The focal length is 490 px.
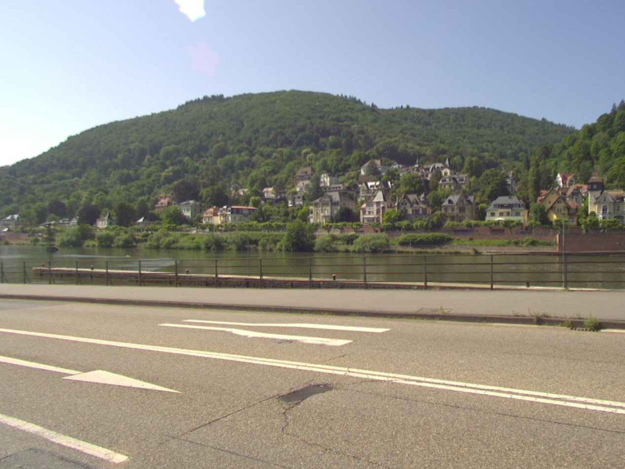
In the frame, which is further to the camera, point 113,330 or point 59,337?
point 113,330

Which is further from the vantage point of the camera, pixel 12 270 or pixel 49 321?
pixel 12 270

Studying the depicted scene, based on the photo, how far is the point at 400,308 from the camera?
1210 cm

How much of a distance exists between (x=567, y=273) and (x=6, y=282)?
25986 millimetres

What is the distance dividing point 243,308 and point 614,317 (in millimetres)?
9065

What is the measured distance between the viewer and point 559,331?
9051 millimetres

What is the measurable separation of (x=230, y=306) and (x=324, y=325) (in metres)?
4.47

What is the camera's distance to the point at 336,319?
39.5 ft

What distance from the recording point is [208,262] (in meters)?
18.7

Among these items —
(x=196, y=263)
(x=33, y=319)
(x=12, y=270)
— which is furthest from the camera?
(x=12, y=270)

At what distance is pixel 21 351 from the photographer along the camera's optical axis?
851 centimetres

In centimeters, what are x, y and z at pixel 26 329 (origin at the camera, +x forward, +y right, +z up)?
(1145, -626, -204)

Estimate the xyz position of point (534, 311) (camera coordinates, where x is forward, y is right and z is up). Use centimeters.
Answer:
(1014, 476, -161)

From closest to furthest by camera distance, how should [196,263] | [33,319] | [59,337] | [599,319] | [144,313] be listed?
1. [599,319]
2. [59,337]
3. [33,319]
4. [144,313]
5. [196,263]

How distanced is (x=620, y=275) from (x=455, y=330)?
6058 mm

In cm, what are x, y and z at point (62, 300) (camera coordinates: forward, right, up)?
(1821, -875, -227)

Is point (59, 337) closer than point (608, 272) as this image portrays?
Yes

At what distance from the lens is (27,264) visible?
24776mm

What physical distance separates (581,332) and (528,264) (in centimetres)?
460

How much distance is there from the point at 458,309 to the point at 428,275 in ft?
10.6

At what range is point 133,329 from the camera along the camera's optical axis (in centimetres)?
1099

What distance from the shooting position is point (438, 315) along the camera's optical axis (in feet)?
35.9

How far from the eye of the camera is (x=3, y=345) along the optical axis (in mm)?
9302
